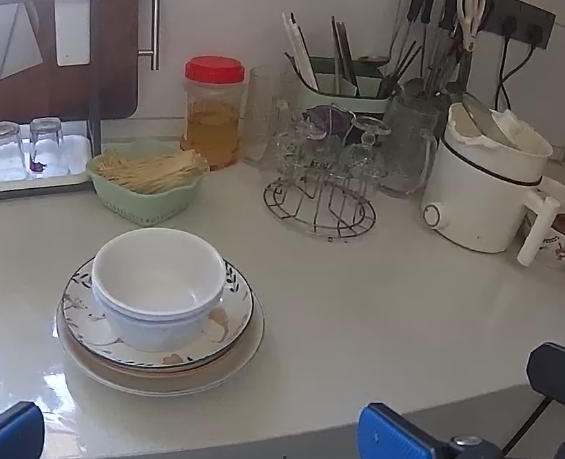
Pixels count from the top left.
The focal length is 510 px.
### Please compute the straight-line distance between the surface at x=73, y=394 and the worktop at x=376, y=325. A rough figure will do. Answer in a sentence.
A straight line from the surface at x=73, y=394 to the worktop at x=376, y=325 would be 0.34 m long.

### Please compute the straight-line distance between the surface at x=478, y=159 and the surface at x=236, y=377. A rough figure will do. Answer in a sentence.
A straight line from the surface at x=478, y=159 to the surface at x=236, y=377 would be 0.46 m long.

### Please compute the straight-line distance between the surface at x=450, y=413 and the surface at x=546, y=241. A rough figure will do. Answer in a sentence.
A straight line from the surface at x=450, y=413 to the surface at x=546, y=241 would be 0.38 m long.

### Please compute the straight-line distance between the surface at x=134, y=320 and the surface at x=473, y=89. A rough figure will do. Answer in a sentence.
A straight line from the surface at x=134, y=320 to the surface at x=473, y=89 would be 0.90 m long.

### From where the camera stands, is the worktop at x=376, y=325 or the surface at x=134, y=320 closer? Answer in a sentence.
Between the worktop at x=376, y=325 and the surface at x=134, y=320, the one more in the foreground is the surface at x=134, y=320.

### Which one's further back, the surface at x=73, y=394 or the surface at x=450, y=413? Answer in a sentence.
Of the surface at x=73, y=394 and the surface at x=450, y=413, the one sitting further away is the surface at x=450, y=413.

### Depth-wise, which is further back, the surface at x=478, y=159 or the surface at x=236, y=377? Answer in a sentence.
Comparing how far the surface at x=478, y=159 and the surface at x=236, y=377 are from the camera, the farther is the surface at x=478, y=159.

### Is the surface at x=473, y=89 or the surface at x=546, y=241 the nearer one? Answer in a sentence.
Comparing the surface at x=473, y=89 and the surface at x=546, y=241, the smaller distance from the camera belongs to the surface at x=546, y=241.

